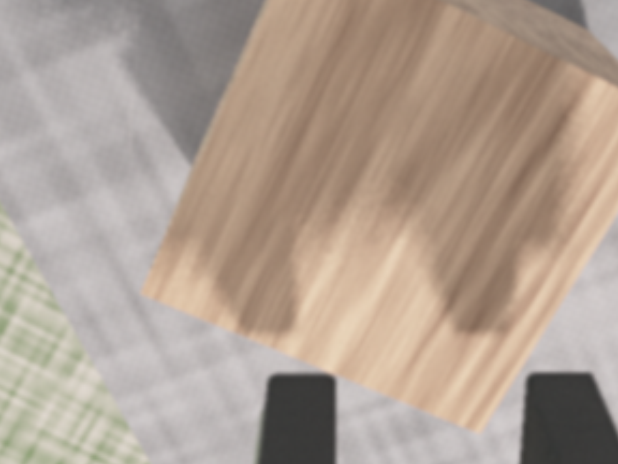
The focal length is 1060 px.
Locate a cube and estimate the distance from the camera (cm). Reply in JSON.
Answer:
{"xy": [404, 170], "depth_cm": 13.6}

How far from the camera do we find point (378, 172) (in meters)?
0.136

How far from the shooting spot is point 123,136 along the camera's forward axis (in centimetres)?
19.1

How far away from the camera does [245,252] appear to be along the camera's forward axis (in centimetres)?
14.1

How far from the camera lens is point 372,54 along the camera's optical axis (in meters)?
0.131

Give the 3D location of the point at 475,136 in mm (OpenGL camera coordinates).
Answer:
(21, 12, -134)

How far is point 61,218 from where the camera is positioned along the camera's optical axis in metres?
0.197

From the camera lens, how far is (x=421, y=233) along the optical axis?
5.49 inches

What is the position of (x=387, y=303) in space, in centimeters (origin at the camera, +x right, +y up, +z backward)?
(1.1, -1.0, -14.4)

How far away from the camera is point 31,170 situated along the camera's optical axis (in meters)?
0.194

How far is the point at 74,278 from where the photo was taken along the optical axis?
0.661 ft
